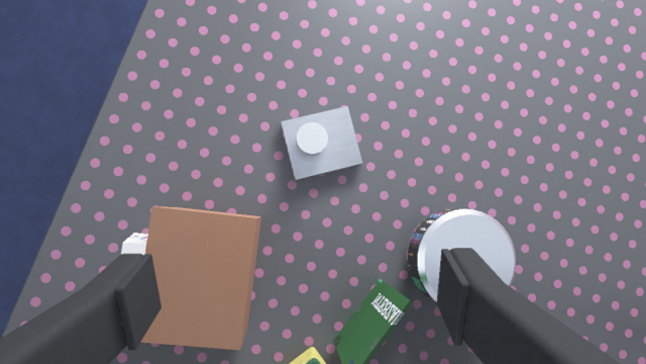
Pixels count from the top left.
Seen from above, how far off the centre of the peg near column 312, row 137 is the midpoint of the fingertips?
~0.083 meters
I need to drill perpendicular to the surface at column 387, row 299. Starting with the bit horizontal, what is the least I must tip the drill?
~0°
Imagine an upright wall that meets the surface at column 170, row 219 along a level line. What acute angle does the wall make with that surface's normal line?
~0°
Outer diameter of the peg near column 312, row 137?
~0.026 meters
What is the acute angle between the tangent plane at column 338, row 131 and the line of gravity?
~90°
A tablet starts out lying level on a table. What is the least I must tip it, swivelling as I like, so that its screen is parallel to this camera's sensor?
~7°
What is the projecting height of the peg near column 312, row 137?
~0.014 meters
